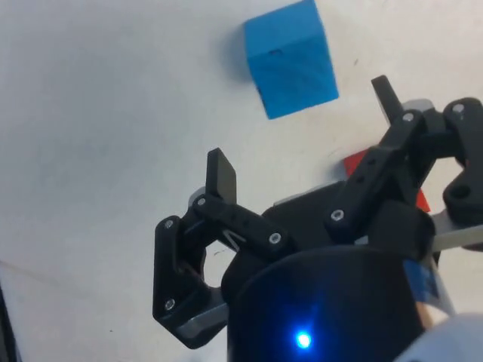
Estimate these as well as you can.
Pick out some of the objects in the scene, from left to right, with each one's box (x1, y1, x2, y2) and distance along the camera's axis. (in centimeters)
1. blue cube: [245, 0, 338, 119]; 28.1 cm
2. red block: [343, 150, 430, 213]; 39.4 cm

